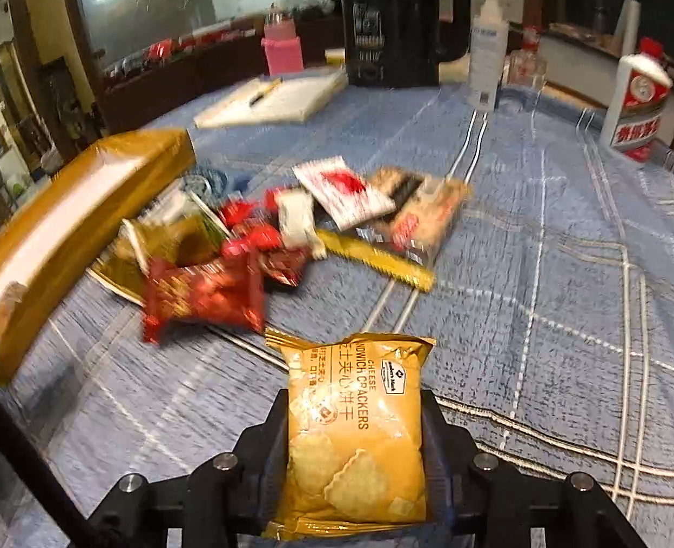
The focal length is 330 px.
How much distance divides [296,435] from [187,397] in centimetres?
8.5

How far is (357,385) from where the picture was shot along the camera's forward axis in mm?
103

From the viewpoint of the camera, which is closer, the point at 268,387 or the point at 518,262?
the point at 268,387

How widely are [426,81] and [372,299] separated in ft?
1.380

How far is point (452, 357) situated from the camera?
0.500 feet

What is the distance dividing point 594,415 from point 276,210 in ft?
0.746

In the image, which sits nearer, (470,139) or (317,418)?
(317,418)

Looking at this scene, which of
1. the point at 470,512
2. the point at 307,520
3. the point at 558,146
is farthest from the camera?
the point at 558,146

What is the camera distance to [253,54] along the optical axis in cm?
122.0

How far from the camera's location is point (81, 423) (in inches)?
5.53

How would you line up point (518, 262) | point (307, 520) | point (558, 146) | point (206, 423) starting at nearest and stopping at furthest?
point (307, 520) < point (206, 423) < point (518, 262) < point (558, 146)

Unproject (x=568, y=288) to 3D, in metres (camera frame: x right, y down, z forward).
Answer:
(0.143, 0.005, 0.171)

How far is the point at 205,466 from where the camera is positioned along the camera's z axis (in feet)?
0.227

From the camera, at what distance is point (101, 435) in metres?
0.136

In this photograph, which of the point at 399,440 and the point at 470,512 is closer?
the point at 470,512

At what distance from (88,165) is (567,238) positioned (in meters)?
0.581

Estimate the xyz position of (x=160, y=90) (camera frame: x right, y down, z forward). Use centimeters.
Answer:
(-73.1, -77.9, 109.0)

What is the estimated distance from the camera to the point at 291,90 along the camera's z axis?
0.453 meters

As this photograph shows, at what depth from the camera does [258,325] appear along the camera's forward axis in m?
0.170

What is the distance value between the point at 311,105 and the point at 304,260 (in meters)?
0.277

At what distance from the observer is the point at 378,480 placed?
0.284 feet

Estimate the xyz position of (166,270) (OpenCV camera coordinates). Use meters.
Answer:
(-0.099, -0.004, 0.175)

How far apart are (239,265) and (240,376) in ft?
0.200
